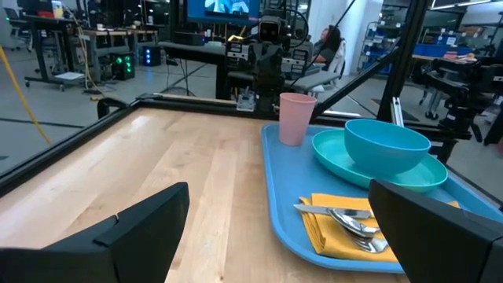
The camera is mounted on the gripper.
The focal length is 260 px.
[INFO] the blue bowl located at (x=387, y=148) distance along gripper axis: 12.4 in
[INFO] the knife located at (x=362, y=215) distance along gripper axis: 8.4 in
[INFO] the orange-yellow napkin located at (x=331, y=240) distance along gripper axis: 6.1 in
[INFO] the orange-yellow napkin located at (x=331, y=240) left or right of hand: right
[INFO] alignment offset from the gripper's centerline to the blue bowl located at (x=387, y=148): right by 8.7 in, then down by 4.0 in
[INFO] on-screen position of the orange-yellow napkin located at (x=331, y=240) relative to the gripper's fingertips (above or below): below
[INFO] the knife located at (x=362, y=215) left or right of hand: right
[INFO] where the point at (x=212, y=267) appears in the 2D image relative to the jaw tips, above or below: below
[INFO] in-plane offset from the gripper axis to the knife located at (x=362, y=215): right by 5.8 in, then down by 6.5 in
